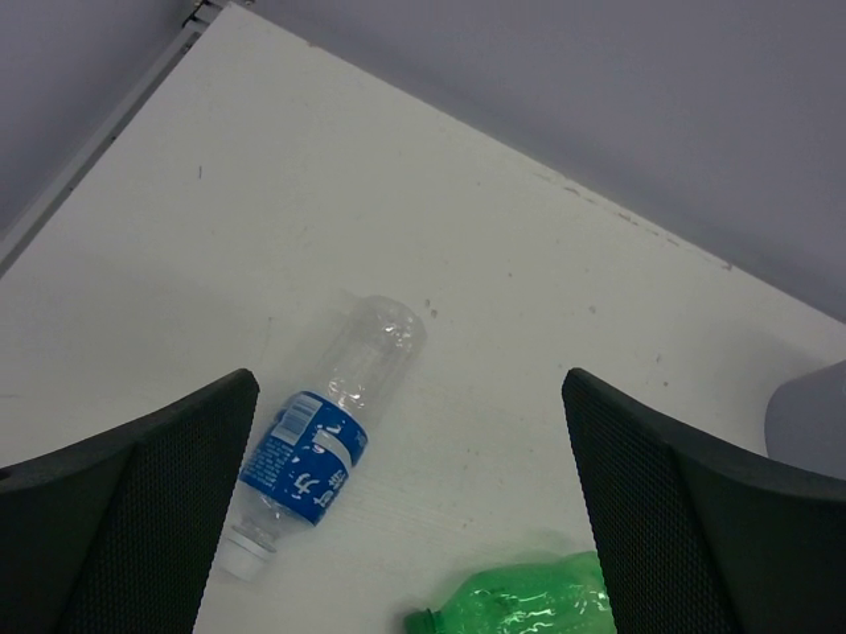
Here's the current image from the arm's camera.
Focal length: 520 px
Prompt: If the blue-labelled bottle at (295,474) and the green bottle at (557,597) were packed in a box in reverse order from how the photo shows them, which side would the blue-labelled bottle at (295,474) be on, left or right?
Response: right

Prompt: If a robot misplaced the blue-labelled bottle at (295,474) onto the green bottle at (557,597)'s location, which direction in the image fixes it, left or right?
Response: left

